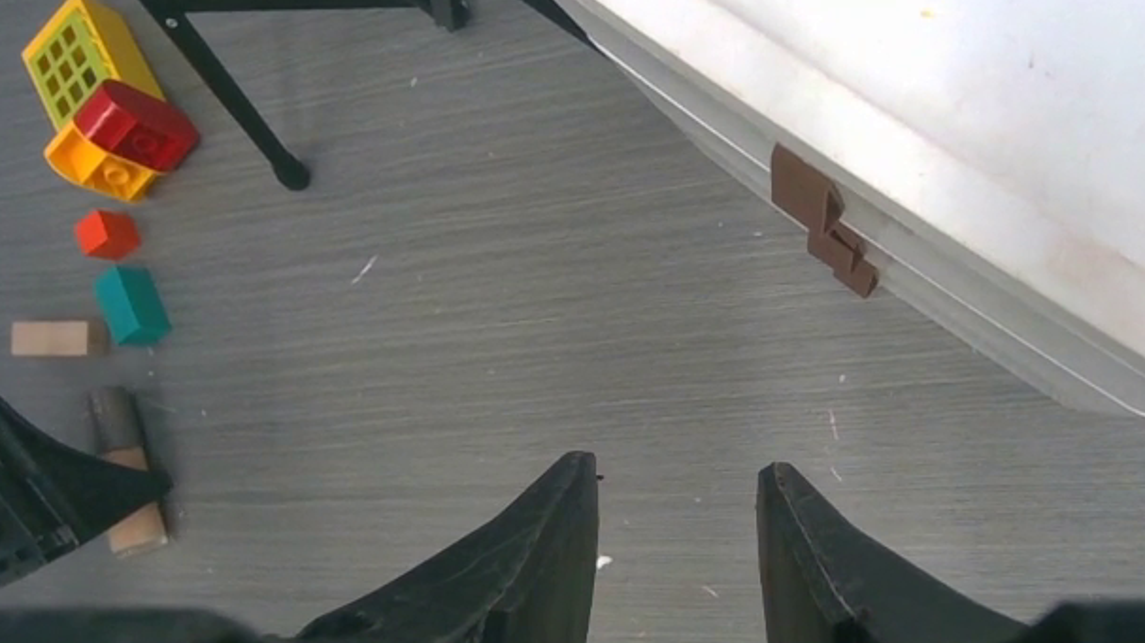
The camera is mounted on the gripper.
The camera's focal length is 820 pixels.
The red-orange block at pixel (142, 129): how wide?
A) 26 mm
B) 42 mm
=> B
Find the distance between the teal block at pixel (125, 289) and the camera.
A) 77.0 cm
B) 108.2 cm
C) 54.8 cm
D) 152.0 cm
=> C
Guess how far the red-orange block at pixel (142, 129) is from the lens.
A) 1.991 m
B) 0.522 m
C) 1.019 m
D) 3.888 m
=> B
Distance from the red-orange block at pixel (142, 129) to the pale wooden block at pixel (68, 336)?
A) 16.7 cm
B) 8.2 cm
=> A
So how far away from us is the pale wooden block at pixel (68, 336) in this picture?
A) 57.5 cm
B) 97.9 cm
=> A
